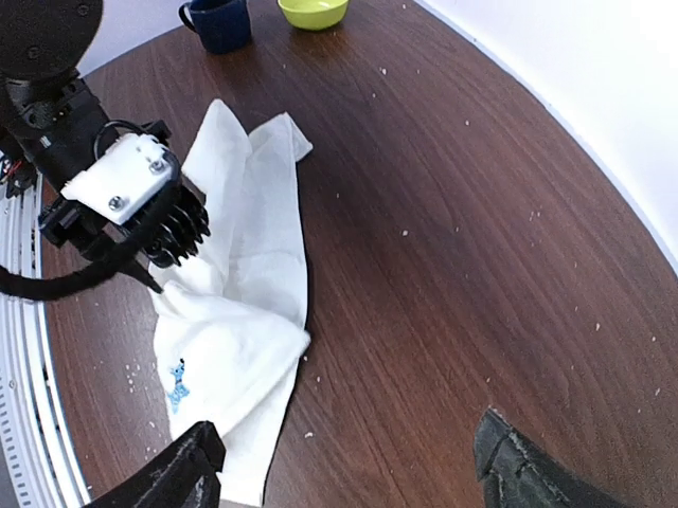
more distant of pixel <109, 373> / pixel <71, 210>:
pixel <109, 373>
pixel <422, 54> distance from lens (metres):
0.468
pixel <492, 188> camera depth (metres):
0.366
viewer distance to pixel <237, 378> (metres):
0.287
line length pixel <492, 188> to pixel <422, 54> (metres):
0.250
